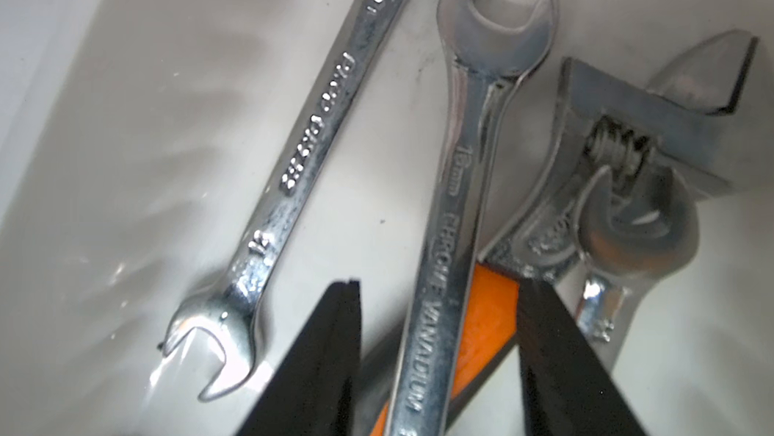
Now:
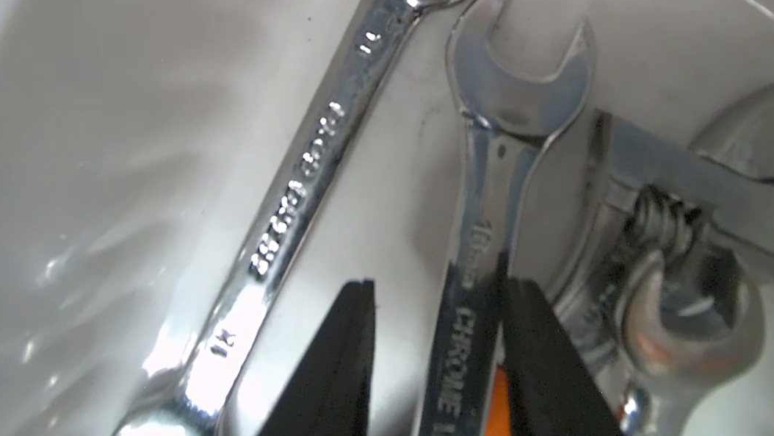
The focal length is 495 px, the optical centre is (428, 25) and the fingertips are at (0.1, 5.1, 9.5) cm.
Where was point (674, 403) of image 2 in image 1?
[625, 293]
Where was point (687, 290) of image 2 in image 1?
[638, 204]
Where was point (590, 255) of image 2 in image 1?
[556, 175]
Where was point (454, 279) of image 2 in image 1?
[442, 190]
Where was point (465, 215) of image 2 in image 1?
[451, 140]
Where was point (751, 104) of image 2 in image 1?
[695, 51]
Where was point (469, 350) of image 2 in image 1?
[453, 245]
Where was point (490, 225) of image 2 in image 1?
[471, 146]
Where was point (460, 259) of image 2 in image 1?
[447, 174]
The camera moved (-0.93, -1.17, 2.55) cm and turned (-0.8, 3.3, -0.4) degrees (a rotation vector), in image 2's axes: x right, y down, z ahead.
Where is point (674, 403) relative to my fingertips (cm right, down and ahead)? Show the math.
Same point in image 1: (625, 293)
Lens distortion: small
Without the rotation = (625, 293) rotated by (0.8, -3.3, 0.4) degrees = (590, 280)
Disparity in y = 280 - 403 = -123 px
Pixels from centre = 280 - 25 = 255 px
Depth = (focal length * move down - pixels from centre * move ahead) / disparity = (495 * (-1.17) - 255 * 2.55) / (-123) = (-579.15 - 650.25) / (-123) = -1229.4 / (-123) = 10.0 cm
Right of the camera: about 5.0 cm
Down from the camera: about 7.1 cm
Offset = (right, down, depth) - fingertips = (5.0, 7.1, 10.0) - (0.1, 5.1, 9.5) = (4.9, 2.0, 0.5) cm
Is that point where the fingertips would close? no
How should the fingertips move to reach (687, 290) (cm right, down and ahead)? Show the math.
Same point in image 1: (638, 204)
Lens distortion: small
Without the rotation = (638, 204) rotated by (0.8, -3.3, 0.4) degrees = (603, 194)
Disparity in y = 194 - 290 = -96 px
Pixels from centre = 194 - 25 = 169 px
Depth = (focal length * move down - pixels from centre * move ahead) / disparity = (495 * (-1.17) - 169 * 2.55) / (-96) = (-579.15 - 430.95) / (-96) = -1010.1 / (-96) = 10.5 cm
Right of the camera: about 5.5 cm
Down from the camera: about 5.2 cm
Offset = (right, down, depth) - fingertips = (5.5, 5.2, 10.5) - (0.1, 5.1, 9.5) = (5.4, 0.1, 1.0) cm
Is that point where the fingertips would close? no
